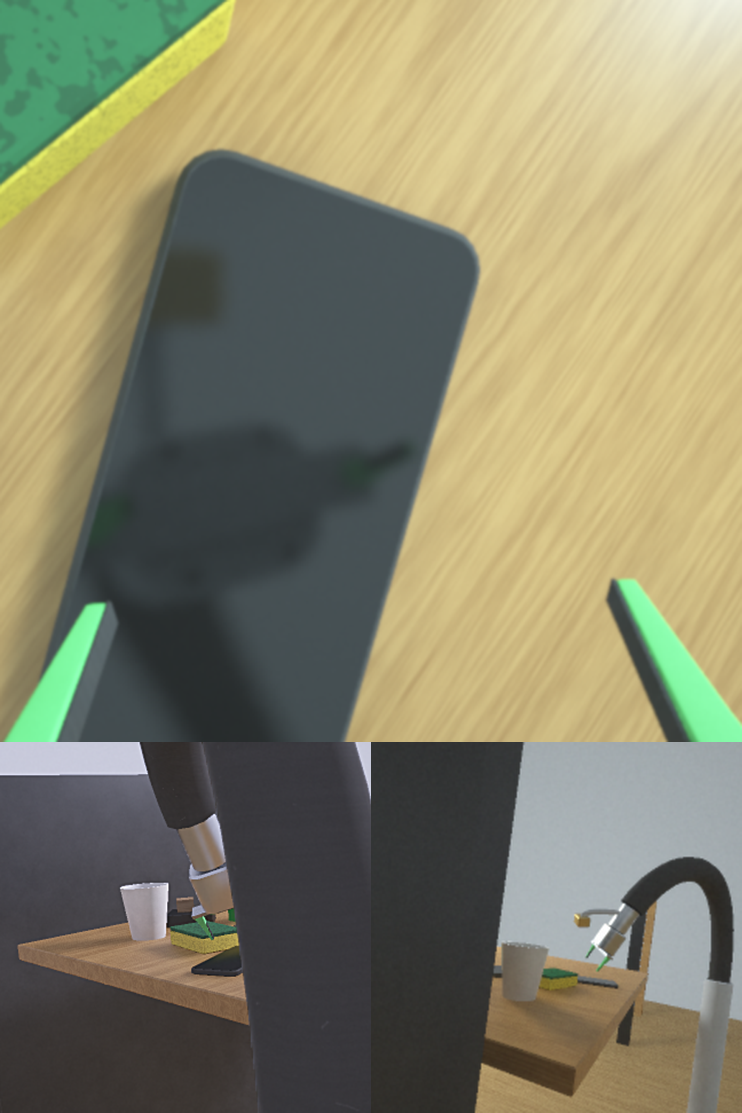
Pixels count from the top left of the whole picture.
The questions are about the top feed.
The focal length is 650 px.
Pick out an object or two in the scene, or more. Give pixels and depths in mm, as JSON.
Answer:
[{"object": "phone", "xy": [262, 463], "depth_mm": 140}]

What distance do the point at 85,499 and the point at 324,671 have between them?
0.216 ft

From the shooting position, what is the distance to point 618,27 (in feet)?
0.529

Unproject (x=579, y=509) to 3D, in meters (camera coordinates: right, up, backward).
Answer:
(0.055, -0.037, -0.175)

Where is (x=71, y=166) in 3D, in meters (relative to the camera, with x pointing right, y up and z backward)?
(-0.059, 0.040, -0.126)

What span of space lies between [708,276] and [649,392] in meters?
0.035

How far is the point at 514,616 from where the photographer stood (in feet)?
0.567

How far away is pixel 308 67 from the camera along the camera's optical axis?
5.54 inches

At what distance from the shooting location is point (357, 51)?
0.470 ft

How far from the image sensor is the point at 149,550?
0.135 metres

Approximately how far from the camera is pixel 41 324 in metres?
0.131

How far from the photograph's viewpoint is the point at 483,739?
0.572 ft

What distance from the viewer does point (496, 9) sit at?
151 mm

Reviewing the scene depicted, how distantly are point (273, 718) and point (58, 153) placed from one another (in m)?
0.126
